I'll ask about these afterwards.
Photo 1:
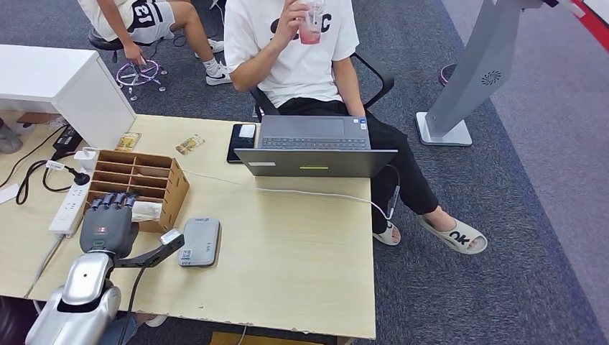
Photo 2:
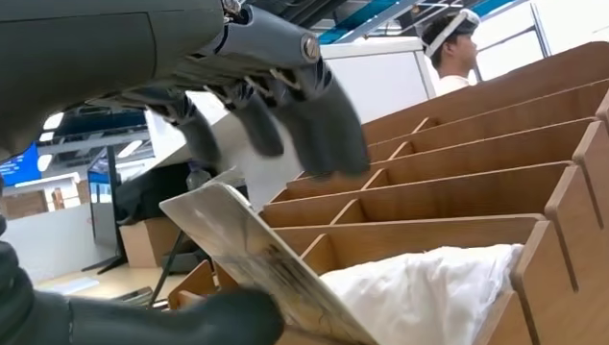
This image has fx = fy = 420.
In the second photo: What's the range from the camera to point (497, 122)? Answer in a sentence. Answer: From the lens, point (497, 122) is about 18.6 centimetres away.
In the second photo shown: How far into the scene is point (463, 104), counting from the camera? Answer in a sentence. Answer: Point (463, 104) is at a depth of 22.1 centimetres.
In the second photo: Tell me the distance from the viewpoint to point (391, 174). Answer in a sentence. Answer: Looking through the camera, point (391, 174) is about 20.9 centimetres away.
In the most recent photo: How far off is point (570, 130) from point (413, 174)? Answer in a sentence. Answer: Measured point to point, point (413, 174) and point (570, 130) are 6.8 centimetres apart.
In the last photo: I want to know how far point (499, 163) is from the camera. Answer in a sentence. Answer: The depth of point (499, 163) is 16.5 centimetres.
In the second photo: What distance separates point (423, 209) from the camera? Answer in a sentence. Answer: The photo places point (423, 209) at a depth of 17.1 centimetres.
